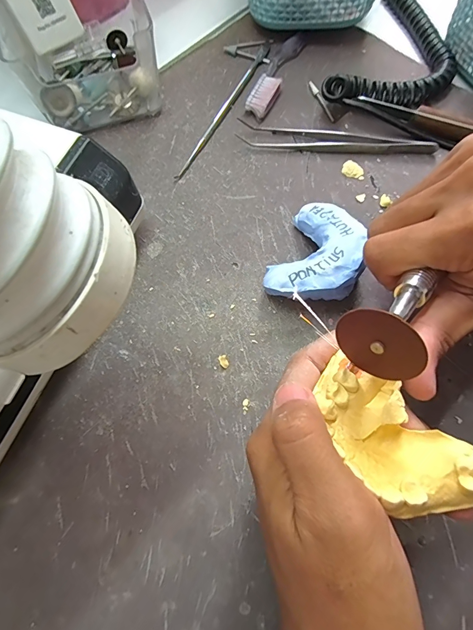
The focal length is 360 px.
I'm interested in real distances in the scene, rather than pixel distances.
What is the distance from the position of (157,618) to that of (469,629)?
146 millimetres

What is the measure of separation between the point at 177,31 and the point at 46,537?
39.2 cm

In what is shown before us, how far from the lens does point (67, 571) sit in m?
0.176

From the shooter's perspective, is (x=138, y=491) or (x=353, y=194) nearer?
(x=138, y=491)

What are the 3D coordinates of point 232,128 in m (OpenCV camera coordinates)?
(-0.003, -0.144, 0.277)

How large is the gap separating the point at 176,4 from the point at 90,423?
373mm

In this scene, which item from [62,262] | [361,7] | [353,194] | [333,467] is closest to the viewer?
[62,262]

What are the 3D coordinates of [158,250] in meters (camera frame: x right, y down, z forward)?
(-0.052, -0.043, 0.241)

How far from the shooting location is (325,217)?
221 mm

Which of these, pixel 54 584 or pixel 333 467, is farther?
pixel 54 584

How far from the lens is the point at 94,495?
7.42 inches

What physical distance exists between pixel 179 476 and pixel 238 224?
161 mm

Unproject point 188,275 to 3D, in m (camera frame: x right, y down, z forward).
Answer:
(-0.031, -0.026, 0.234)

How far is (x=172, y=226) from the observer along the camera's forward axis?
0.247 meters

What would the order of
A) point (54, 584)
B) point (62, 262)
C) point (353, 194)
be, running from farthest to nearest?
point (353, 194) > point (54, 584) > point (62, 262)

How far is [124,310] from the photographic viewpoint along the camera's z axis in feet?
0.738

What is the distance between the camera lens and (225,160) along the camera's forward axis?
267 millimetres

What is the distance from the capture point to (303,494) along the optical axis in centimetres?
11.8

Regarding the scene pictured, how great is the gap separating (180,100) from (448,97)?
0.213 meters

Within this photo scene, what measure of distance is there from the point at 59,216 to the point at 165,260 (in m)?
0.144

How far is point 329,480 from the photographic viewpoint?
115 mm

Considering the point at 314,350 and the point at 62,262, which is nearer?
the point at 62,262

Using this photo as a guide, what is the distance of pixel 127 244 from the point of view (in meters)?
0.110
